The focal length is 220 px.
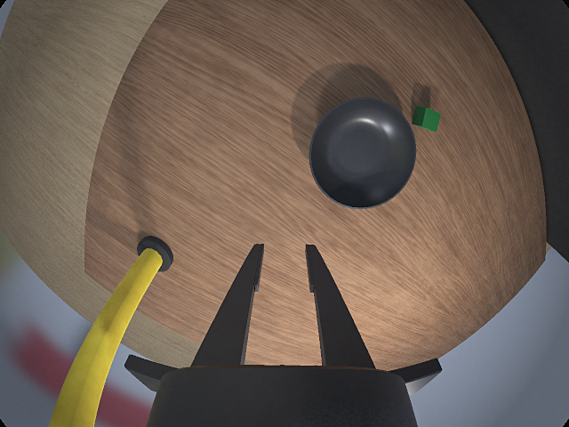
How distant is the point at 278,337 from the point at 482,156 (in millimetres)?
710

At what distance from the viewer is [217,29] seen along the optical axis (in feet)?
0.785

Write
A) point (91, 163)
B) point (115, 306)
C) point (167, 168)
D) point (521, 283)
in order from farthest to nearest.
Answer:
point (91, 163), point (521, 283), point (167, 168), point (115, 306)

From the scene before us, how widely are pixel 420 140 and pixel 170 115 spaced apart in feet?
1.412

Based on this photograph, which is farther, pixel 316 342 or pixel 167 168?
pixel 316 342

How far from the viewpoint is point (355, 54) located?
258 millimetres

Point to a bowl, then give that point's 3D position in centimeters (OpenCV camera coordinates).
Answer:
[362, 153], at (12.6, -9.7, 32.9)

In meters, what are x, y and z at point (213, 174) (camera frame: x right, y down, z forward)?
(-0.119, -0.065, 0.352)

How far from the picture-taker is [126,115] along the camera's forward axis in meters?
0.294

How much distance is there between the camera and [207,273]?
45.7 centimetres

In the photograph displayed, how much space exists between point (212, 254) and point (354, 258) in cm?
29.5

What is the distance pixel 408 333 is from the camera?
0.604 metres

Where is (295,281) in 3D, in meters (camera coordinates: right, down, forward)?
(0.024, 0.149, 0.464)

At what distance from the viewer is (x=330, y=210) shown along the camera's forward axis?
0.382 metres

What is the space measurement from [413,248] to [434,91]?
0.328m

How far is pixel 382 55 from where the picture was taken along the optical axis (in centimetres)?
25.5

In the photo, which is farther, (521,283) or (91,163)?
(91,163)

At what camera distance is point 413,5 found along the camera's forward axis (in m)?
0.200

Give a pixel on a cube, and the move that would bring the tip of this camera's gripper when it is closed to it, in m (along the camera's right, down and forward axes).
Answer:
[426,118], offset (0.222, -0.169, 0.136)
